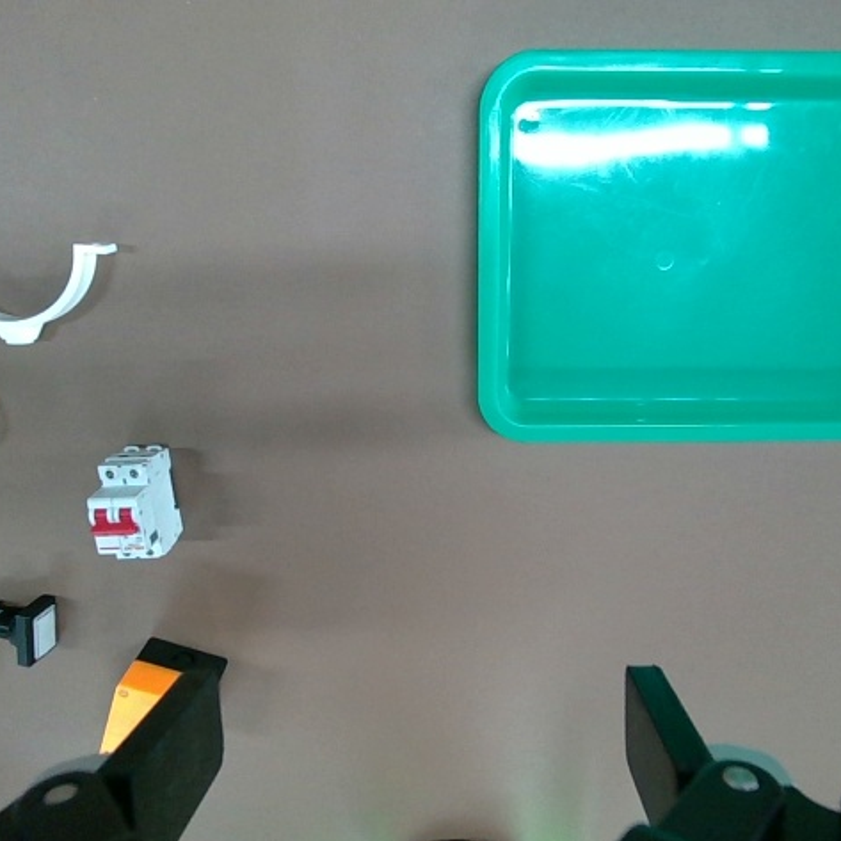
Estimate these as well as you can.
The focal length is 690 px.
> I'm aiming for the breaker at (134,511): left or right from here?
left
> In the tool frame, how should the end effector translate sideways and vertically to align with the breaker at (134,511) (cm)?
left: 22.4 cm, down: 3.6 cm
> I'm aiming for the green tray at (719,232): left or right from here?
right
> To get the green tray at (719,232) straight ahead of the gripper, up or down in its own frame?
up
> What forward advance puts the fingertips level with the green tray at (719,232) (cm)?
roughly 35.2 cm
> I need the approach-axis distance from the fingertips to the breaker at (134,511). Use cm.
roughly 32.4 cm
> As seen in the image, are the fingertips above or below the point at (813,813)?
above
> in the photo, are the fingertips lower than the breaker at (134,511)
yes
